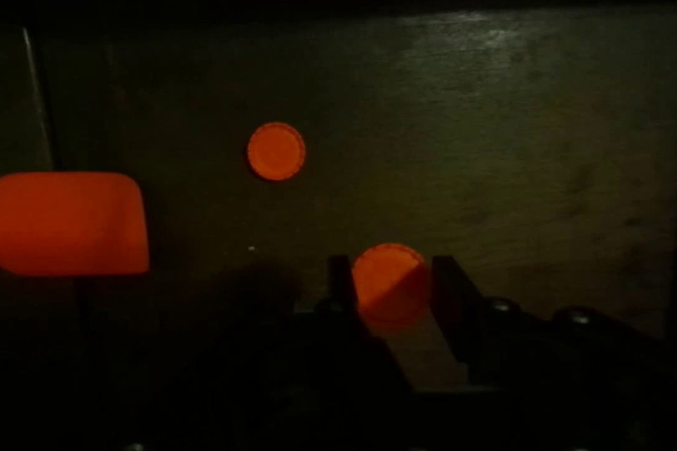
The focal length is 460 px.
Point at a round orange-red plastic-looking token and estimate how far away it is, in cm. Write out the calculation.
Location: (389, 285)
Opposite edges: (386, 244), (400, 330)
Size in pixels = sqrt((400 - 386)^2 + (330 - 244)^2) = 87 px
True size ≈ 3.5 cm
Distance = focal length * true size / size in pixels = 460 * 3.5 / 87 = 18.5 cm
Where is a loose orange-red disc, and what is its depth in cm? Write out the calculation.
Location: (276, 151)
Opposite edges: (246, 151), (306, 151)
Size in pixels = 306 - 246 = 60 px
True size ≈ 3.3 cm
Distance = focal length * true size / size in pixels = 460 * 3.3 / 60 = 25.3 cm
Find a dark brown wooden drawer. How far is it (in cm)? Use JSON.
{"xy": [471, 125], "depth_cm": 26.4}
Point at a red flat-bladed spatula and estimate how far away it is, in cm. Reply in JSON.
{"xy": [65, 225], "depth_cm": 25.5}
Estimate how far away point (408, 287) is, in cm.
18.2
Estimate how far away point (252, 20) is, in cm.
24.1
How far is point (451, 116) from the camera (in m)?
0.26
